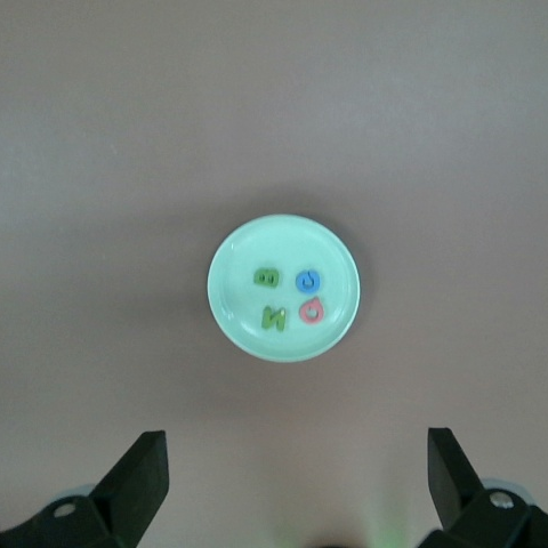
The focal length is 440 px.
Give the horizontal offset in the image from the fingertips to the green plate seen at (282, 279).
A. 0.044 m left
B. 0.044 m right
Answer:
A.
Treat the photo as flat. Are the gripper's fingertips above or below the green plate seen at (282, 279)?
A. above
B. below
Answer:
B.
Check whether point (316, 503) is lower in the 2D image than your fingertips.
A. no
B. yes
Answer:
B.
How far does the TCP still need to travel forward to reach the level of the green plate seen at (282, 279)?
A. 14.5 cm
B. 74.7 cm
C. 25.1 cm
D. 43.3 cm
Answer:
D.
